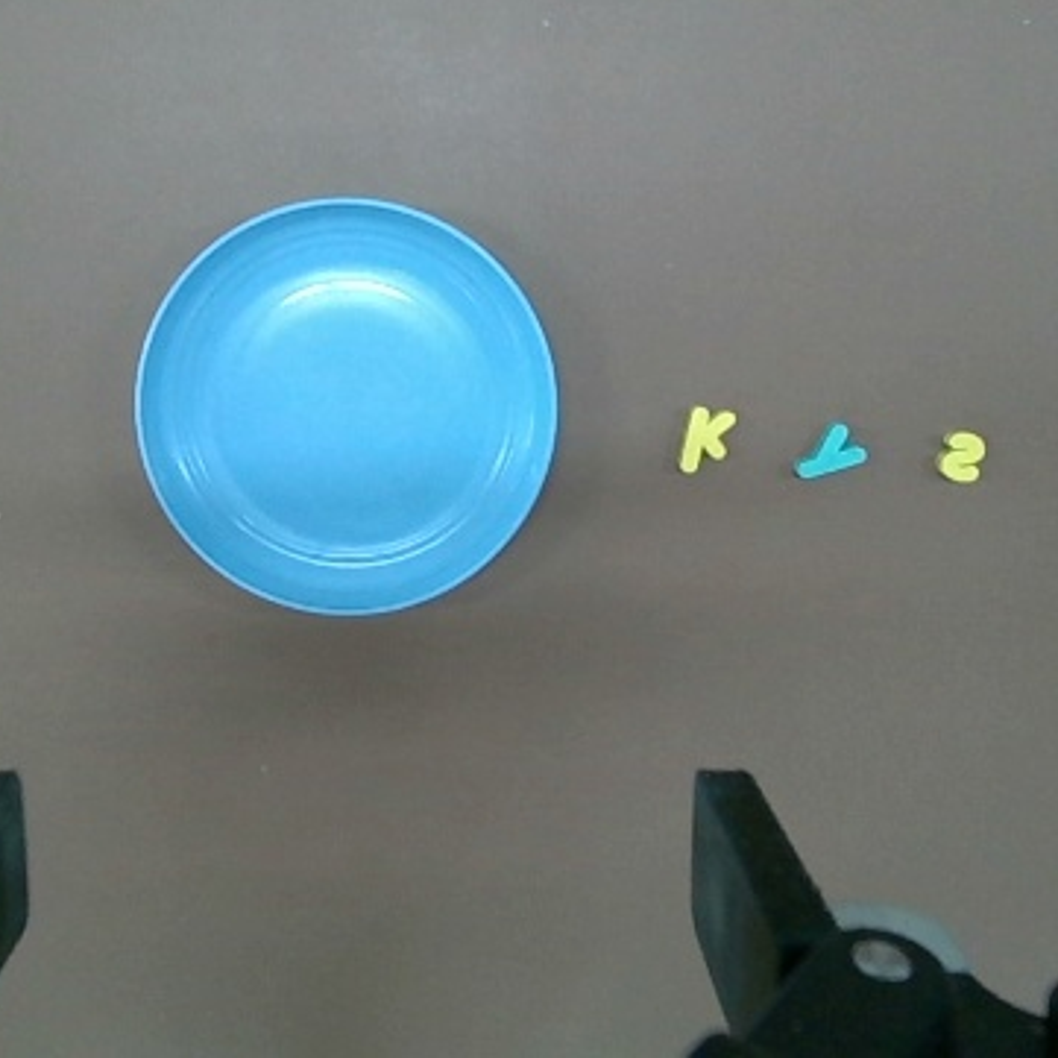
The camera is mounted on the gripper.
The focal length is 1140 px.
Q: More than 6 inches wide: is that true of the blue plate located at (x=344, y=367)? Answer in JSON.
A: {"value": true}
